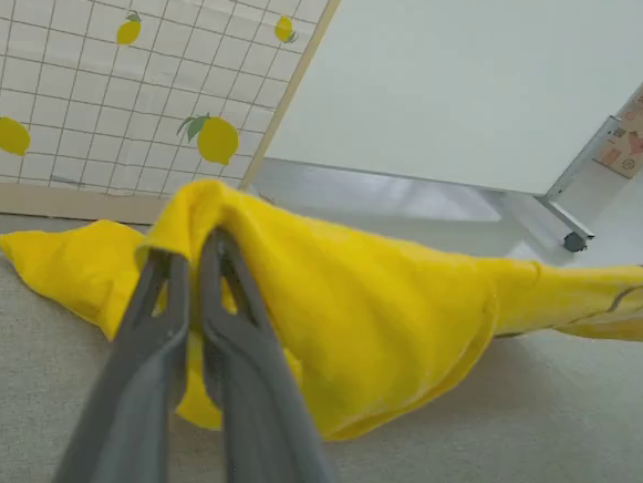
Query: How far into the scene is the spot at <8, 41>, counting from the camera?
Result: It's about 61.5 cm away.
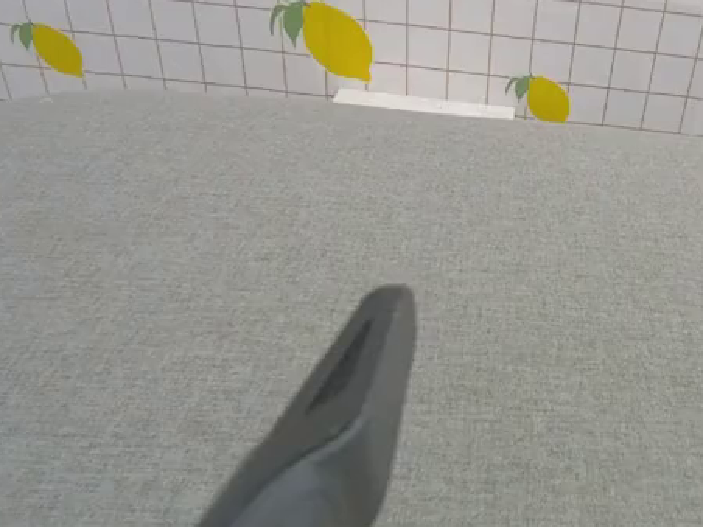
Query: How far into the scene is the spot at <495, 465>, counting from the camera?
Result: It's about 22.4 cm away.
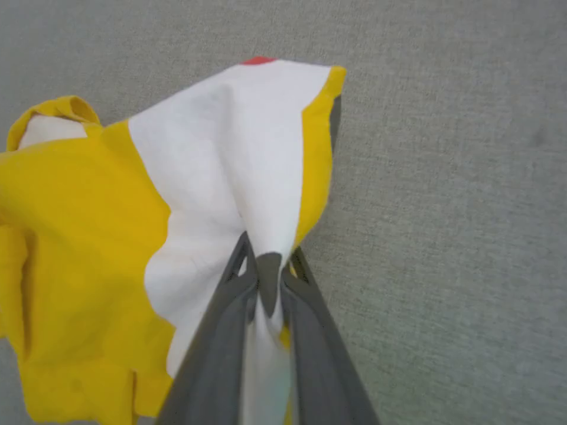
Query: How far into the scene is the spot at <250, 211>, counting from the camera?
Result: It's about 8.6 cm away.
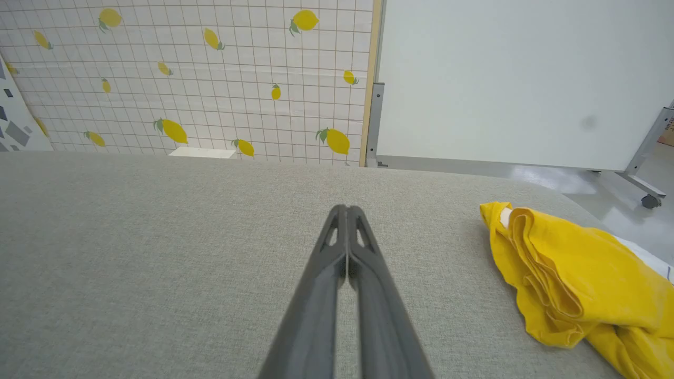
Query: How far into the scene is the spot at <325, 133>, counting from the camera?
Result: It's about 88.9 cm away.
